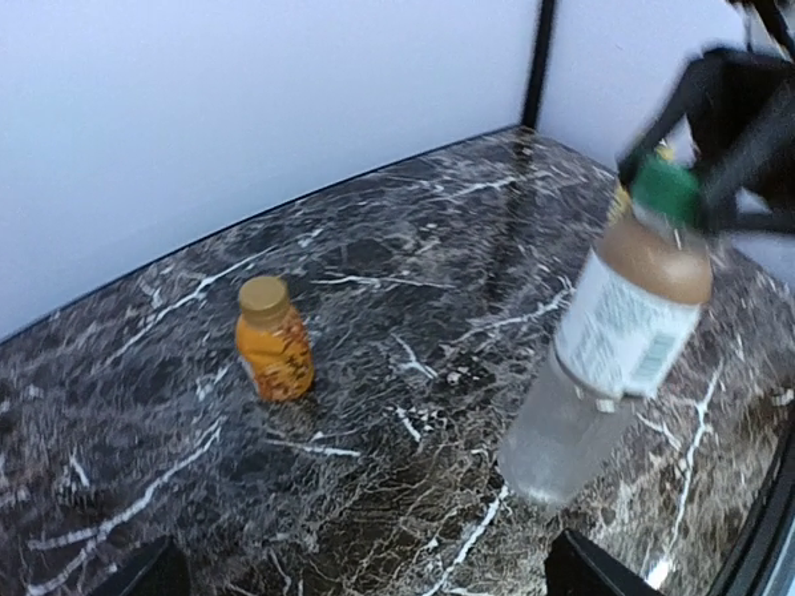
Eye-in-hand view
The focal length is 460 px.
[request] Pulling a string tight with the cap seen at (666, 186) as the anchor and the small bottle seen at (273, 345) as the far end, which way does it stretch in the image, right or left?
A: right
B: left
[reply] B
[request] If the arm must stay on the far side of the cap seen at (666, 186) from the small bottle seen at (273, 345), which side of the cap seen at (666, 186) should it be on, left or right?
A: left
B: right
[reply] B
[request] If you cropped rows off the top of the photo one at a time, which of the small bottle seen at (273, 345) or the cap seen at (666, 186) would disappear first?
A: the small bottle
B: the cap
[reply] B
